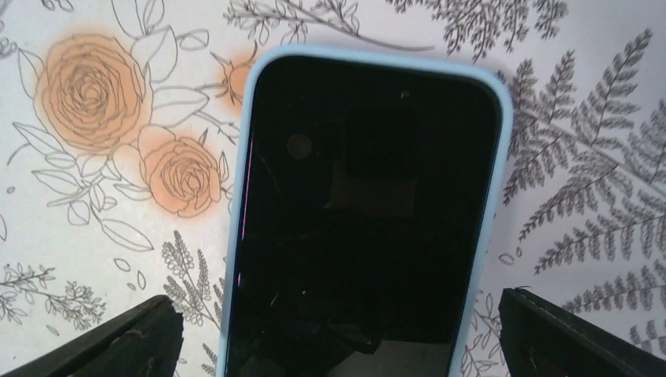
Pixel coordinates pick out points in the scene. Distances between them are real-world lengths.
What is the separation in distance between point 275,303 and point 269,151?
0.051 meters

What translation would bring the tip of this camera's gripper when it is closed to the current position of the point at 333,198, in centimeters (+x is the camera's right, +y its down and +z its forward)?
(-0.2, -3.2, 1.1)

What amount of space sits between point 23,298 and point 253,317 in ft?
0.293

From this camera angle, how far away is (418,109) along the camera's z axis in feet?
0.325

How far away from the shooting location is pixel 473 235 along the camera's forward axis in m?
0.104

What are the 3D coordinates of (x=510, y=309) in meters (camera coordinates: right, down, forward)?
(0.047, 0.031, 0.088)

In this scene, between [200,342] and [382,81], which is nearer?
[382,81]

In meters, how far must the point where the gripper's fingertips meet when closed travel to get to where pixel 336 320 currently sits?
0.019

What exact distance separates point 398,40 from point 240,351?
11.5cm

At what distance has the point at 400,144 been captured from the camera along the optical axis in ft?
0.332

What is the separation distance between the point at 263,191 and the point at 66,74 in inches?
3.07

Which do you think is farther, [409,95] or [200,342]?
[200,342]

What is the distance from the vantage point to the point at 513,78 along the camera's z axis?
101 mm

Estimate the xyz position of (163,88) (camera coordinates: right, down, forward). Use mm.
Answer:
(-56, -34, 110)

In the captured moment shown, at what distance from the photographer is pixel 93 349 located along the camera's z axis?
0.068m

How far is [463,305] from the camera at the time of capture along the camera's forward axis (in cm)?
10.9

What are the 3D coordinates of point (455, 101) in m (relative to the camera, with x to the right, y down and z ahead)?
(0.035, -0.026, 0.097)

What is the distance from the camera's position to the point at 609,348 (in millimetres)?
59

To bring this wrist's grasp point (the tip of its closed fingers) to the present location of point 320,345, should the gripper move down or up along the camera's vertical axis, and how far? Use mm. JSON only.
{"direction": "down", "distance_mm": 18}

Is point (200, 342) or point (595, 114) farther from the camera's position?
point (200, 342)

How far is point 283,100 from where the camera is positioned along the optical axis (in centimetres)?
10.1

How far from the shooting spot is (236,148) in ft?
0.363

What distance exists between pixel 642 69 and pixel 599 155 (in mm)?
27

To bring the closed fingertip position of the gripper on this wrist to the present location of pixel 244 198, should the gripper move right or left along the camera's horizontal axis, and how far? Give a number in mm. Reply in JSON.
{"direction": "left", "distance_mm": 31}

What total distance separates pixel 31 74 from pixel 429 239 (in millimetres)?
143
